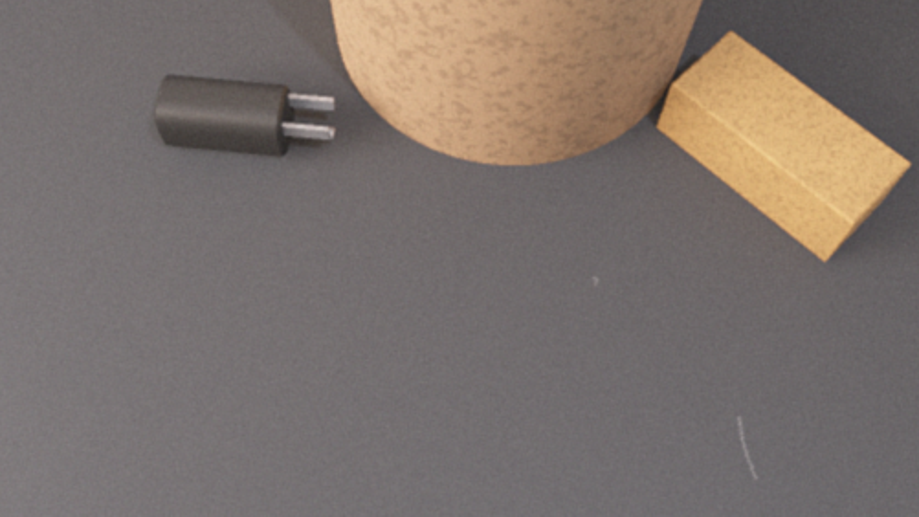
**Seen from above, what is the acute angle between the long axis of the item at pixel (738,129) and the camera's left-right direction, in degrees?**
45

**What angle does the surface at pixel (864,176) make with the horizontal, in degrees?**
0

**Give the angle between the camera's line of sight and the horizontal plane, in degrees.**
66

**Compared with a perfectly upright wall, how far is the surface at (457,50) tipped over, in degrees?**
1

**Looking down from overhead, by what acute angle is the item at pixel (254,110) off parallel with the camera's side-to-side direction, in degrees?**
6

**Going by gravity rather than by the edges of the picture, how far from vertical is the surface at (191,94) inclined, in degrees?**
90

